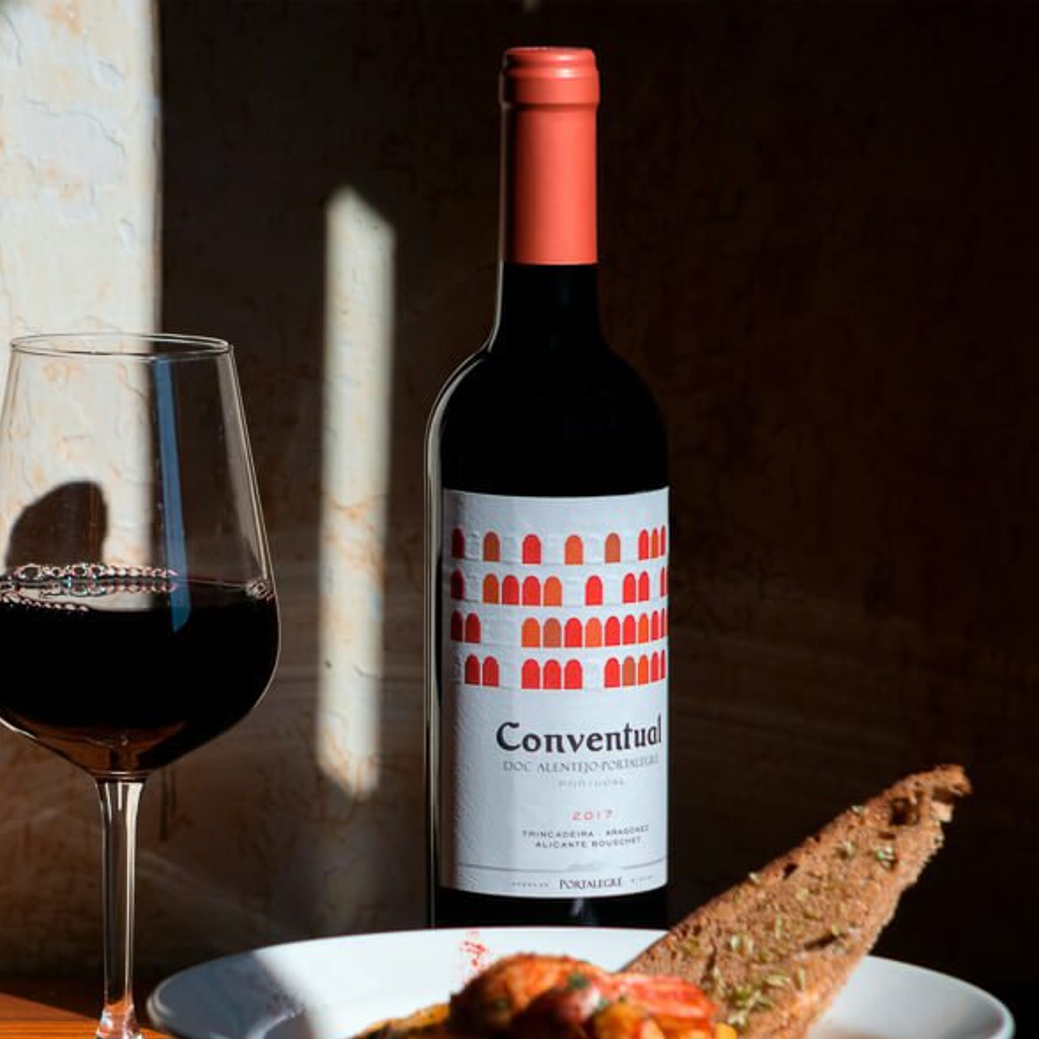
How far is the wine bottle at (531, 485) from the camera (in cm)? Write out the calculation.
Edges: (548, 49), (548, 922)
Physical size ≈ 27.9 cm
Size in pixels = 922 - 49 = 873 px
Focal length ≈ 4030 px
Distance from the camera = focal length * physical size / size in pixels = 4030 * 27.9 / 873 = 128.8 cm
